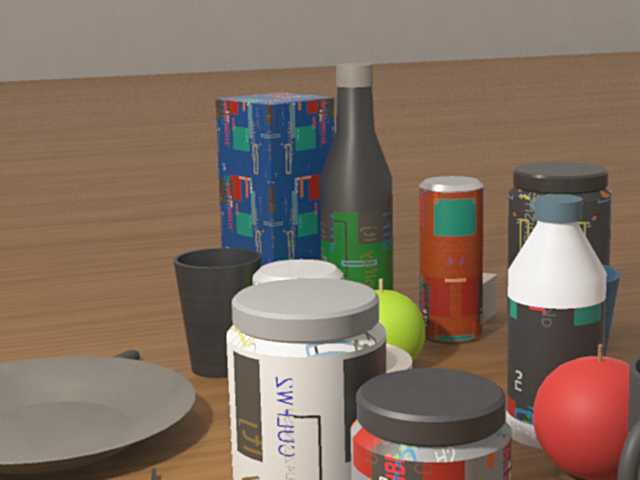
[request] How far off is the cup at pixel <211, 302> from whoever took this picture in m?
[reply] 0.901m
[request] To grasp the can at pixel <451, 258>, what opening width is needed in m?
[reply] 0.052m
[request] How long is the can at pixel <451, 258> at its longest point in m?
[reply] 0.139m
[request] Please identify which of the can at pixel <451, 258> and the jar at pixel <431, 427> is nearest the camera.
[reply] the jar
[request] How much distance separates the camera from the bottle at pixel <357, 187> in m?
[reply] 0.954m
